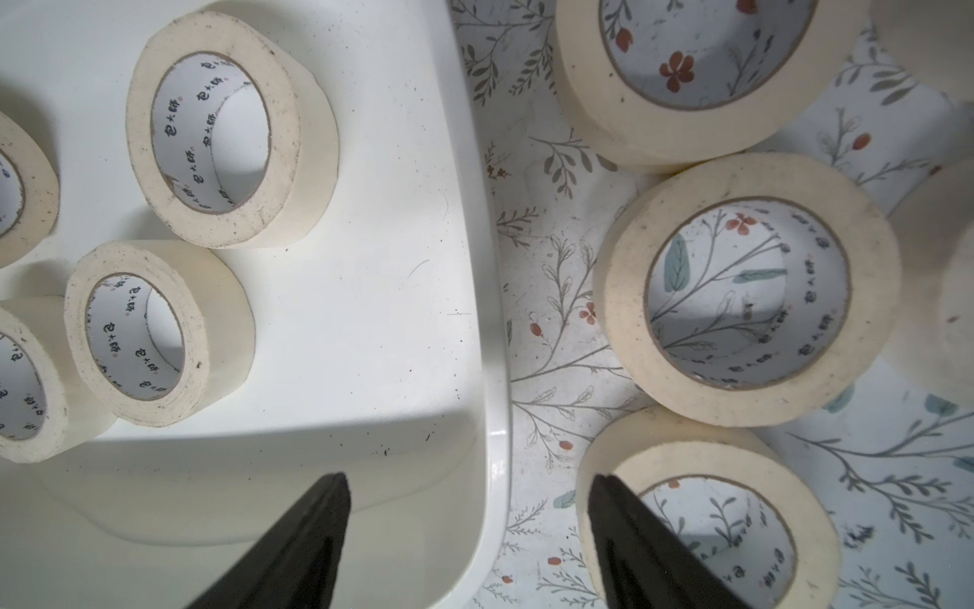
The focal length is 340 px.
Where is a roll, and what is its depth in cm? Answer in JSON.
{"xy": [231, 130], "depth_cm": 23.1}
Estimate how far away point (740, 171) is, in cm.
14.6
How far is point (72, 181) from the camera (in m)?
0.261
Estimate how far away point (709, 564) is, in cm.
20.5
